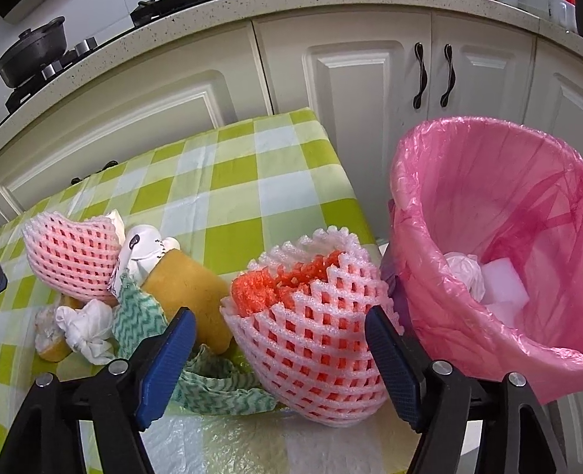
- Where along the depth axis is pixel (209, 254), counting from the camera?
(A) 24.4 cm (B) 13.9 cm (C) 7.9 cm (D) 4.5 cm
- A
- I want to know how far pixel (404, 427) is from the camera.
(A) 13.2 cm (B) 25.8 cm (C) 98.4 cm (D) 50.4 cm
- A
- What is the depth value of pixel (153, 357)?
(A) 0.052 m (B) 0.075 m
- B
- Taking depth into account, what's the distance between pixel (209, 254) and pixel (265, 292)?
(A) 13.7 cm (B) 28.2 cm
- A
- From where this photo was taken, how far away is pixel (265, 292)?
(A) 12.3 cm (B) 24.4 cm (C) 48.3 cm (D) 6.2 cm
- A
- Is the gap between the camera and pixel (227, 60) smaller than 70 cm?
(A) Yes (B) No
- A
